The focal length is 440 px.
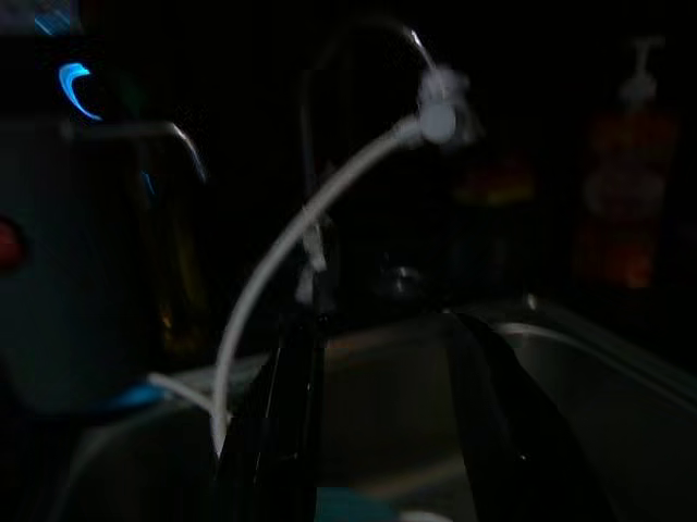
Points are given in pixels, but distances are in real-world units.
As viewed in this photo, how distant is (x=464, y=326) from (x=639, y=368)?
432 millimetres

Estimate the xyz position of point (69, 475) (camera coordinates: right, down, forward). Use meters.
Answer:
(-0.226, 0.182, 0.351)

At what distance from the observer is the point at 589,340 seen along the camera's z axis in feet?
1.56

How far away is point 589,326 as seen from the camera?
496 mm

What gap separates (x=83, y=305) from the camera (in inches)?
14.41

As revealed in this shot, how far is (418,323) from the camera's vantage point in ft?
1.69

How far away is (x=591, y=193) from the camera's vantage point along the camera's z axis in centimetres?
53.6

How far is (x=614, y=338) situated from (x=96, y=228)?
520mm

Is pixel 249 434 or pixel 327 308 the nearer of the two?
pixel 249 434

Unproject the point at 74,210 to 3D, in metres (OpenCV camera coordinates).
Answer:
(-0.215, -0.033, 0.342)

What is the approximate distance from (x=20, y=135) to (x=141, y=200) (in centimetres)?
10.6

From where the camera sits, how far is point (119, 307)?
388 mm

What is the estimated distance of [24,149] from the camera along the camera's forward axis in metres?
0.31

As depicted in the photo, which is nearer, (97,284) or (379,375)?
(97,284)

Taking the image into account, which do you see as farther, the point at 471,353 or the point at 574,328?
the point at 574,328

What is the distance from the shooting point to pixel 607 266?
1.778 ft

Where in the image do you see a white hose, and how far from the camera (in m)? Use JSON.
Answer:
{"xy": [270, 262], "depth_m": 0.358}

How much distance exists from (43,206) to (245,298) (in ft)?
0.54
